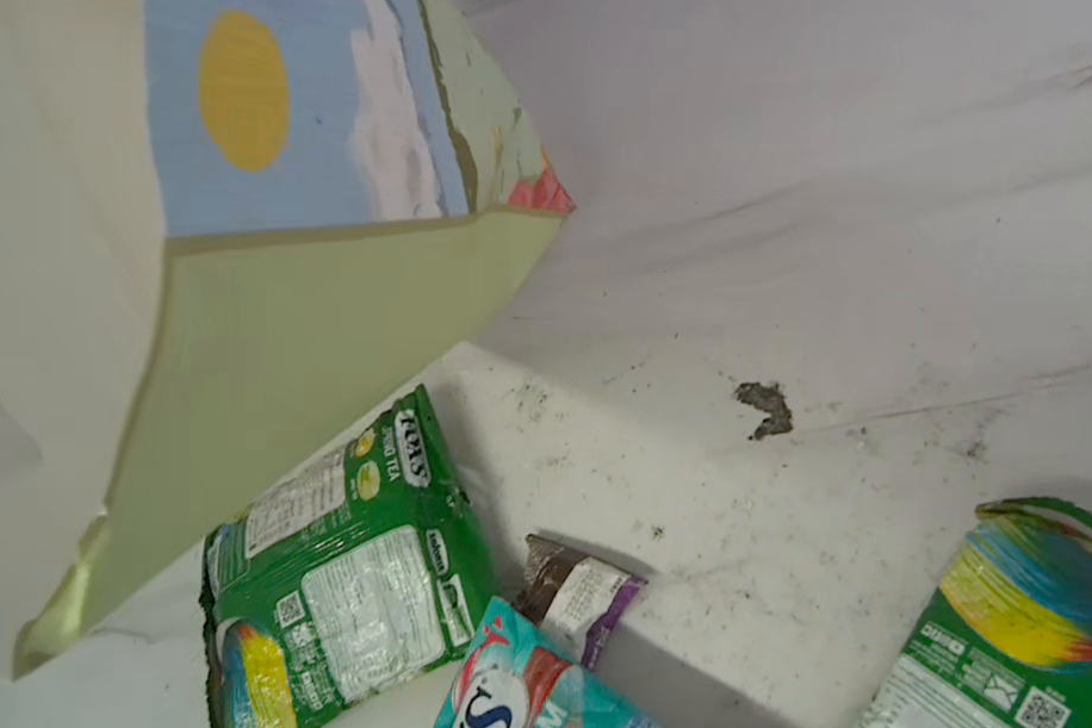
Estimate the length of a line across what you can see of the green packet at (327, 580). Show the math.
Real span ≈ 13.9 cm
Opposite edges: (205, 646), (470, 504)
Span in pixels = √((470 - 205)² + (646 - 504)²) = 301 px
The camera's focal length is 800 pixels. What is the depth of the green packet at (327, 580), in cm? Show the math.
Distance from the camera = focal length × real span / span in pixels = 800 × 13.9 / 301 = 36.9 cm
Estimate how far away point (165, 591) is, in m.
0.45
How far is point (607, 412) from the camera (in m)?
0.40
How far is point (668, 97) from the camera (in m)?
0.49
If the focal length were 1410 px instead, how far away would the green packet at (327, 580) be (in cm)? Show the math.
Distance from the camera = focal length × real span / span in pixels = 1410 × 13.9 / 301 = 65.1 cm
